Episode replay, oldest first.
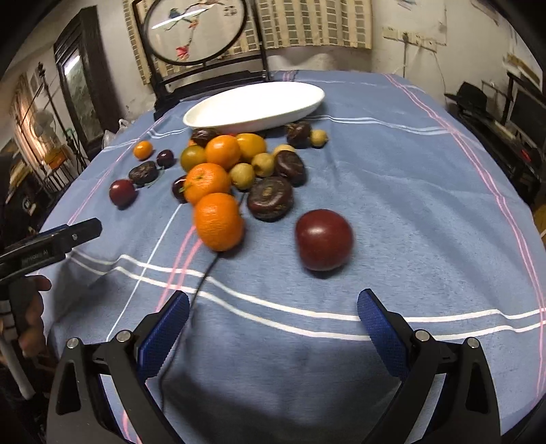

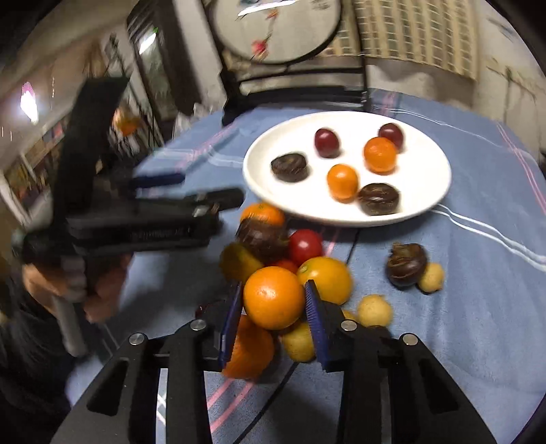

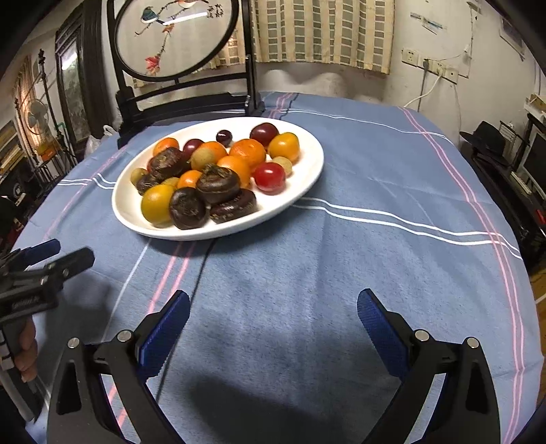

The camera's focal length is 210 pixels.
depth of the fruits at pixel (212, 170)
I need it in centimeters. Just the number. 16.2
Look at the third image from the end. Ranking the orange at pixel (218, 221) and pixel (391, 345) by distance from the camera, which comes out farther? orange at pixel (218, 221)
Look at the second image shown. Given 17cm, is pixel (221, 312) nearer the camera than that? yep
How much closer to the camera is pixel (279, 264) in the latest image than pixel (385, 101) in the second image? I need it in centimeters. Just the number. 23.1
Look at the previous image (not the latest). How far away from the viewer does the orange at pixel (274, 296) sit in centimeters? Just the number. 11.0
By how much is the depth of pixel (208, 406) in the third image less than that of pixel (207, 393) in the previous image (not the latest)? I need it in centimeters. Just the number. 2.3
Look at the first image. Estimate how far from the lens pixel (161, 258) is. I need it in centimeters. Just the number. 16.5
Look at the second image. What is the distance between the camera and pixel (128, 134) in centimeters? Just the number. 205.8
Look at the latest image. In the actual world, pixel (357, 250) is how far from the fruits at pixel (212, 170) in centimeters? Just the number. 13.9
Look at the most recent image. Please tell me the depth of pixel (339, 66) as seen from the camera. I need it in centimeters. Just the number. 73.3
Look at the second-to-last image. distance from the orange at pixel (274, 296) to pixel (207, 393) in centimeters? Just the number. 9.8
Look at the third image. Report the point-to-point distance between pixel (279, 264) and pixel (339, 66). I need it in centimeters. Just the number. 103.9
